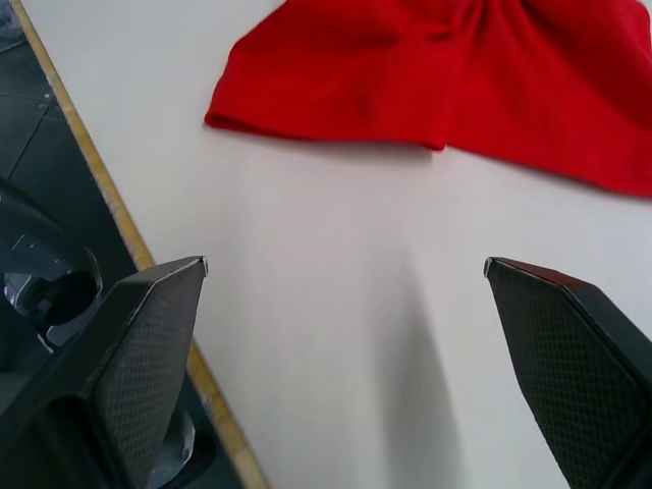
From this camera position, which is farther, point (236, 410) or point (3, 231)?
point (3, 231)

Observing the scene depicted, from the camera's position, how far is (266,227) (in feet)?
0.488

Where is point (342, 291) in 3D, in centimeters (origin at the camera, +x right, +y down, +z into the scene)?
(0.6, 1.7, 13.7)

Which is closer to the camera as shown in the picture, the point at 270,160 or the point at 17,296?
the point at 270,160

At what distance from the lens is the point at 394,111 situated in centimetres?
17.1

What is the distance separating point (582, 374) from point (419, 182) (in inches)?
4.44

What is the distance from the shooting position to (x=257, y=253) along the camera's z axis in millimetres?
142

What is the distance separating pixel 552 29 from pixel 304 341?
22.6 centimetres

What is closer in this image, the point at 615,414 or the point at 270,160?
the point at 615,414

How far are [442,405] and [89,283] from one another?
588 mm

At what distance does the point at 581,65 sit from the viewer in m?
0.212

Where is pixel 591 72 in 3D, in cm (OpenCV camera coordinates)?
(14.1, -9.0, 20.9)

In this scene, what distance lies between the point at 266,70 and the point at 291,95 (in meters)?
0.018

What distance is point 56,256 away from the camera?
503 millimetres

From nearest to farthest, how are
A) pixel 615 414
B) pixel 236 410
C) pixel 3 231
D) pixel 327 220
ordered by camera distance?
pixel 615 414 → pixel 236 410 → pixel 327 220 → pixel 3 231

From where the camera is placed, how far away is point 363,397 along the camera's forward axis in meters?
0.118

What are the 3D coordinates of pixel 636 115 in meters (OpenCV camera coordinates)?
(0.155, -0.064, 0.197)

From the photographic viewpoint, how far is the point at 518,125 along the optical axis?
188 mm

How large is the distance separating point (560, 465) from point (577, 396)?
1.6cm

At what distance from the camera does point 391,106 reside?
0.173 m

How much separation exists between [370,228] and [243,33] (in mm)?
126

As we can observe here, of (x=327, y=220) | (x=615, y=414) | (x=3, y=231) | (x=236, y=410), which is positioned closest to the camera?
(x=615, y=414)

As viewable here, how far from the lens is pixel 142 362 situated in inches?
2.56
